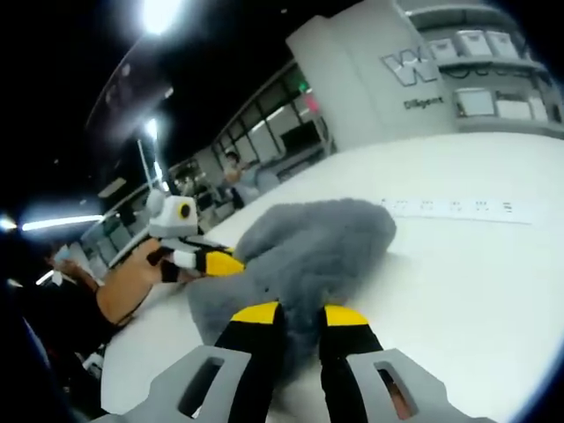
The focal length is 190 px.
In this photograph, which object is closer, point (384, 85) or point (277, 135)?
point (384, 85)

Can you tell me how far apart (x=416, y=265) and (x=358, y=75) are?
2.500 metres

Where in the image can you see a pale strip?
(458, 209)

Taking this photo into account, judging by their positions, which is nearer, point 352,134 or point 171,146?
point 352,134

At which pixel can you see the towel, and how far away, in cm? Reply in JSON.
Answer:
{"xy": [317, 242], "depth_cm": 13.1}

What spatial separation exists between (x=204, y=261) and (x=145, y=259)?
0.437 ft

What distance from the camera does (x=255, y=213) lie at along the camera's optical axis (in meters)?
0.531

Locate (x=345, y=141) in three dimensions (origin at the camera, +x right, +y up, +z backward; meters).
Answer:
(0.703, 1.091, -2.374)

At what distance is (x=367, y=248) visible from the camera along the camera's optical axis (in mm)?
134

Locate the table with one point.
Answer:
(476,282)

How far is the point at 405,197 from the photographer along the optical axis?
0.257 metres

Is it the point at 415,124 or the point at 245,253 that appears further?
the point at 415,124

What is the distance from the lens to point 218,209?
379.3cm

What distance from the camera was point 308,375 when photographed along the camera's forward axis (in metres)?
0.096

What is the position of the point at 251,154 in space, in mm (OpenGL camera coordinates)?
(-1203, 1837, -4950)

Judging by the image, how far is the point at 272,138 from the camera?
4160mm

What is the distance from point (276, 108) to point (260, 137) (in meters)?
0.999

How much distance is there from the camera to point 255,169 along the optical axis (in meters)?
2.291

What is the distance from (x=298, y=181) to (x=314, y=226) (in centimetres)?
55.0

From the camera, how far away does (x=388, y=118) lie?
191.6 centimetres
